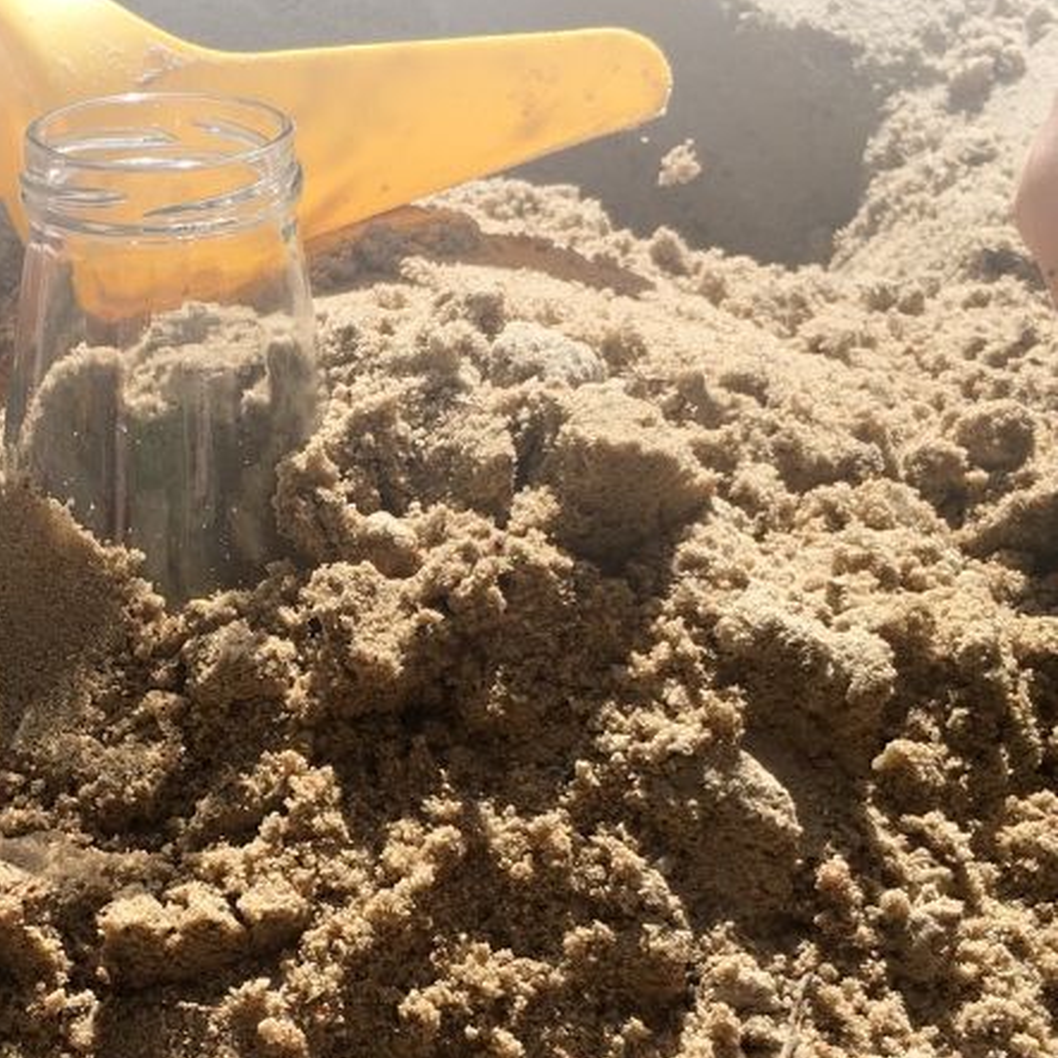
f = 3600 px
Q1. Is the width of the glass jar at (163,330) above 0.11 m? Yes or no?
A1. no

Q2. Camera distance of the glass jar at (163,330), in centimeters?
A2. 80.8

